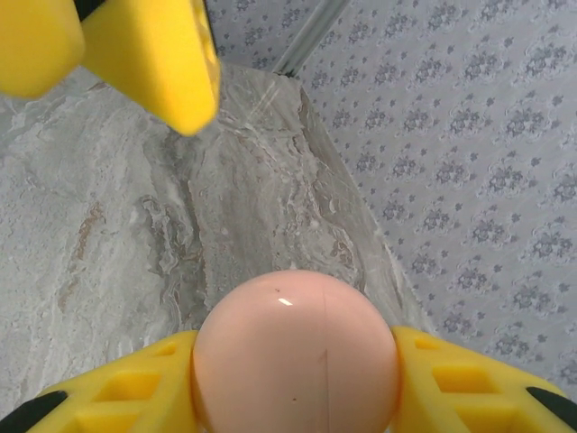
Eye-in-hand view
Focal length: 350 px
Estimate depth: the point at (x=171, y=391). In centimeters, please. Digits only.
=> 6.8
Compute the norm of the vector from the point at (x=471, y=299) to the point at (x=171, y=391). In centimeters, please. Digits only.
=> 63.6
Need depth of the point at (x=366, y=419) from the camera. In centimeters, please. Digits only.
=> 7.5
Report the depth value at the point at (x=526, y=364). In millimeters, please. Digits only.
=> 546
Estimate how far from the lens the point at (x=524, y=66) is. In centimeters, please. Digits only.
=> 52.2
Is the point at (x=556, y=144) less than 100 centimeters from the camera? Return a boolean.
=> true
